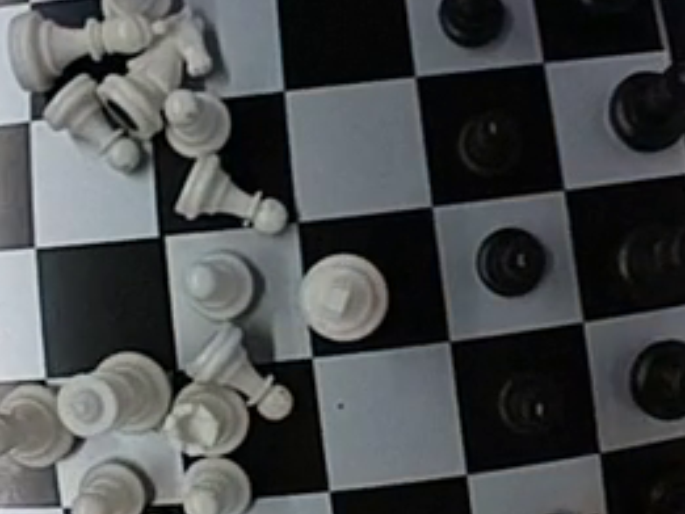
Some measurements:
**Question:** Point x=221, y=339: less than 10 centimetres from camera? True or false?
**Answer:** False

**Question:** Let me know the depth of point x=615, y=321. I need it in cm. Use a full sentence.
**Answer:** The camera is separated from point x=615, y=321 by 20.3 centimetres.

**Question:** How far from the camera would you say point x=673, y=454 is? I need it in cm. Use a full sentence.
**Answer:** Point x=673, y=454 sits 20.0 centimetres from the camera.

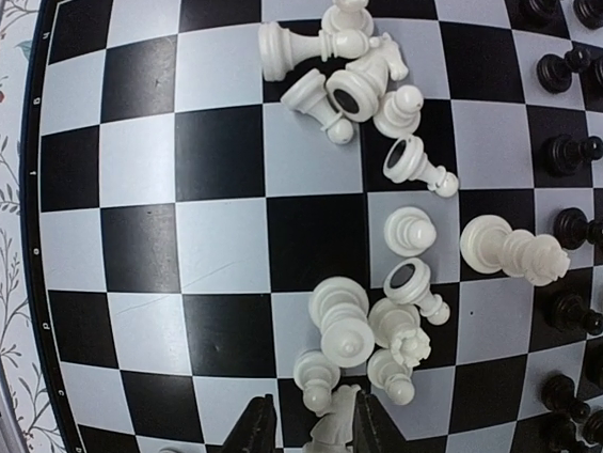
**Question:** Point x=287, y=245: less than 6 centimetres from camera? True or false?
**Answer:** False

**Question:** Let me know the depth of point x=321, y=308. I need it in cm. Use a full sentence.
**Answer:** The camera is separated from point x=321, y=308 by 10.8 centimetres.

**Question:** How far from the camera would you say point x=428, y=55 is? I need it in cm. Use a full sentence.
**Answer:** Point x=428, y=55 sits 11.3 centimetres from the camera.

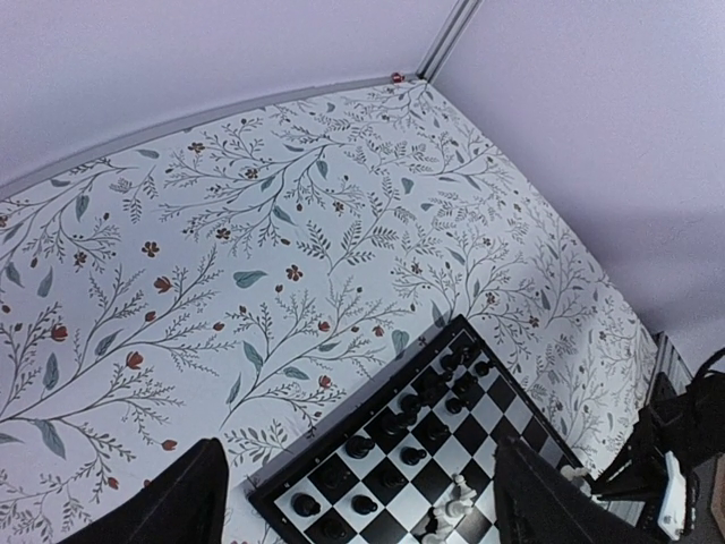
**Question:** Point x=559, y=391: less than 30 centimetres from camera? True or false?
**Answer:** False

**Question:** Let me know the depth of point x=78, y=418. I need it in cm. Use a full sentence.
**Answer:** The camera is separated from point x=78, y=418 by 23.1 centimetres.

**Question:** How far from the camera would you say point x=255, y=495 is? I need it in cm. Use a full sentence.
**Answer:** Point x=255, y=495 sits 24.5 centimetres from the camera.

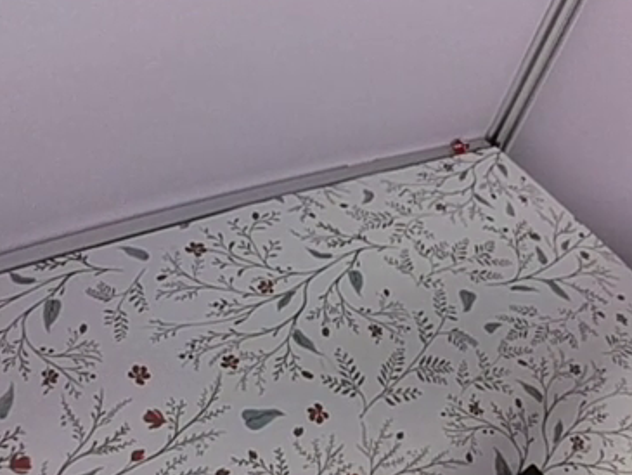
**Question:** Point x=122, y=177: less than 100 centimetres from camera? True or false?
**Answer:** True

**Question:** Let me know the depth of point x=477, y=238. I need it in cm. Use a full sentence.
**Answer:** The camera is separated from point x=477, y=238 by 65.9 centimetres.

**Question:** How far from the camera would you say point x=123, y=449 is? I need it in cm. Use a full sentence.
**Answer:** Point x=123, y=449 sits 38.8 centimetres from the camera.

